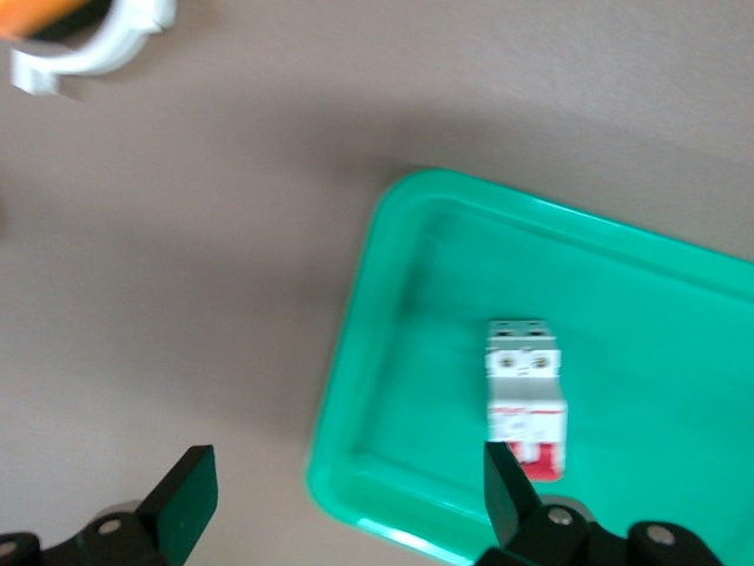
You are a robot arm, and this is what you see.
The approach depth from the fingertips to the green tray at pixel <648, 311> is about 10.0 centimeters.
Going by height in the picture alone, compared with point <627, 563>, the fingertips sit higher.
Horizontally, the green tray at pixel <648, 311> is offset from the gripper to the right.
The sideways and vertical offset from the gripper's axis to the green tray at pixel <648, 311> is 16.7 centimeters right and 3.3 centimeters up.
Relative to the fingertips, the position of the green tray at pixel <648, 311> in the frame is higher.
